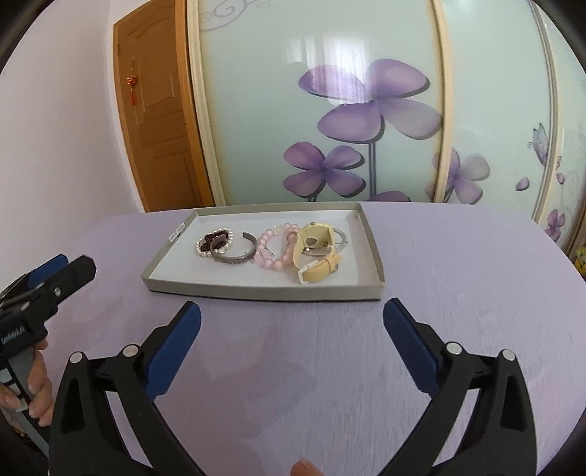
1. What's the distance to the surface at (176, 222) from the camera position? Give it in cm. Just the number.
43
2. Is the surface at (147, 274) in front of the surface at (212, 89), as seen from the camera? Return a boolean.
true
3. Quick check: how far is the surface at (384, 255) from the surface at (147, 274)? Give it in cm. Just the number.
32
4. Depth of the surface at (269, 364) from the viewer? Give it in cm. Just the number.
18
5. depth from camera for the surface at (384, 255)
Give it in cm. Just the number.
29
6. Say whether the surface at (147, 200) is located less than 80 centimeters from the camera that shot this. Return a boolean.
false
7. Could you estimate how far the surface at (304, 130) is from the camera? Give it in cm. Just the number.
66
